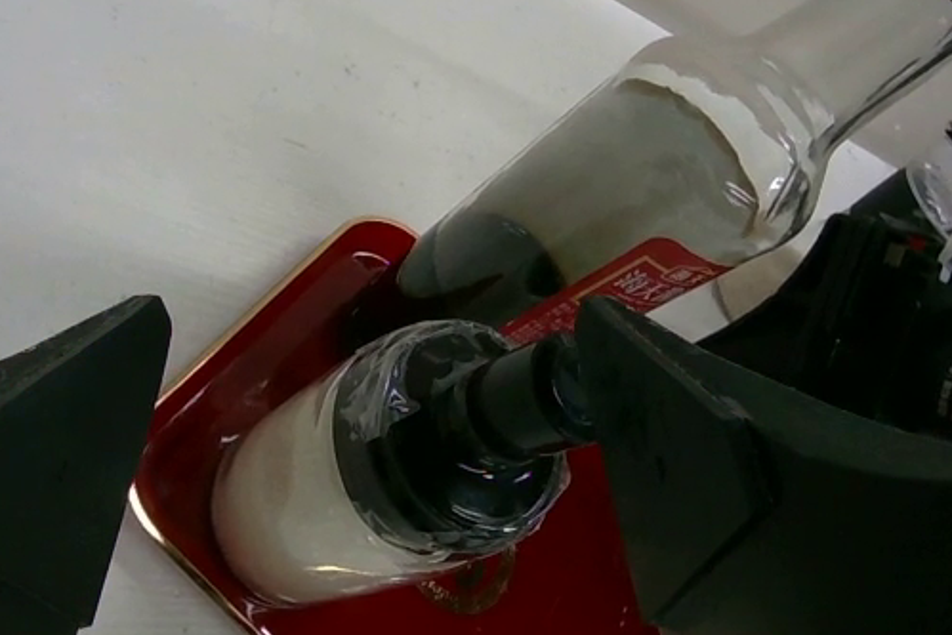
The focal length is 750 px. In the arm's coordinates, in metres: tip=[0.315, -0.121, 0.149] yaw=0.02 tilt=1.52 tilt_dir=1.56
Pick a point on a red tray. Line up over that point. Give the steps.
Red tray: at (548, 611)
Going straight down, the gripper lands at: (155, 491)
Error right in the picture ≈ 0.166 m
Error up in the picture ≈ -0.022 m
Picture right, in the arm's axes = (cos(yaw), sin(yaw)) = (cos(0.02), sin(0.02)) = (1.000, 0.020)
Picture up, in the arm's axes = (-sin(yaw), cos(yaw)) = (-0.020, 1.000)
Move = error right · picture right + error up · picture up = 0.166 · (1.000, 0.020) + (-0.022) · (-0.020, 1.000) = (0.166, -0.019) m
New position = tip + move = (0.315, -0.121) + (0.166, -0.019) = (0.481, -0.140) m
Length of the move = √(0.166² + (-0.019)²) = 0.167 m
Lined up before moving (within 0.02 m)? 0.167 ≥ 0.02, so no
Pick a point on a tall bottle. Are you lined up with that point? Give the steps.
Tall bottle: at (683, 170)
Going straight down, the gripper lands at: (155, 491)
Error right in the picture ≈ 0.075 m
Error up in the picture ≈ 0.050 m
Picture right, in the arm's axes = (cos(yaw), sin(yaw)) = (cos(0.02), sin(0.02)) = (1.000, 0.020)
Picture up, in the arm's axes = (-sin(yaw), cos(yaw)) = (-0.020, 1.000)
Move = error right · picture right + error up · picture up = 0.075 · (1.000, 0.020) + 0.050 · (-0.020, 1.000) = (0.074, 0.052) m
New position = tip + move = (0.315, -0.121) + (0.074, 0.052) = (0.389, -0.069) m
Length of the move = √(0.074² + 0.052²) = 0.090 m
Lined up (within 0.02 m)? 0.090 ≥ 0.02, so no
